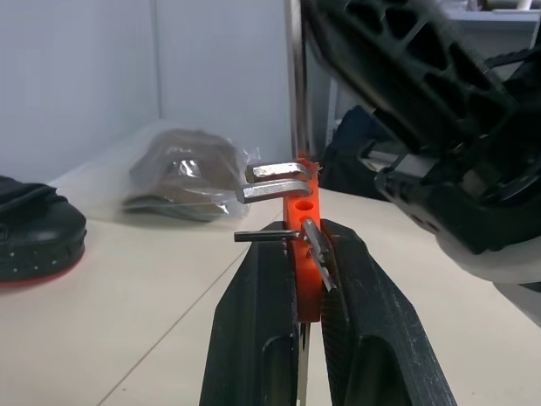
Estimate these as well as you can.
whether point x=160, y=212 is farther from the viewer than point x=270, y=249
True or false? true
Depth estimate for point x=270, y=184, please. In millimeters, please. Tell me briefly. Looks like 81 mm.
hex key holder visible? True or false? true
